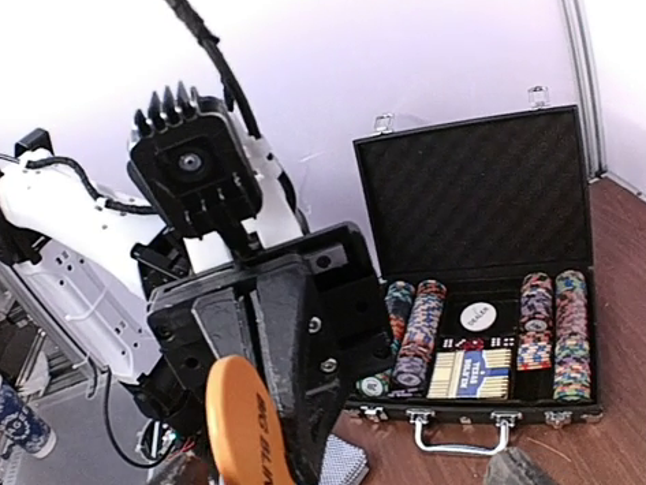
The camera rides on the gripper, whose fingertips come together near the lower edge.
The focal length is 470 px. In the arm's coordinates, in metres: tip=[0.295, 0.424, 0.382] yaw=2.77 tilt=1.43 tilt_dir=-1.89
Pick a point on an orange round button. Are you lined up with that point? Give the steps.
Orange round button: pixel (246, 439)
Where the gripper would land if lowered straight down: below the image
Offset right in the image ≈ -0.020 m
Offset up in the image ≈ 0.008 m
Image right, in the arm's axes = (cos(yaw), sin(yaw)) = (cos(2.77), sin(2.77)) = (-0.932, 0.363)
Image up, in the arm's axes = (-sin(yaw), cos(yaw)) = (-0.363, -0.932)
Move = offset right × image right + offset up × image up = -0.020 × (-0.932, 0.363) + 0.008 × (-0.363, -0.932) = (0.016, -0.015) m
New position = tip + move = (0.295, 0.424) + (0.016, -0.015) = (0.311, 0.409) m
Distance to move = √(0.016² + (-0.015)²) = 0.022 m
Lined up (within 0.02 m)? 0.022 ≥ 0.02, so no
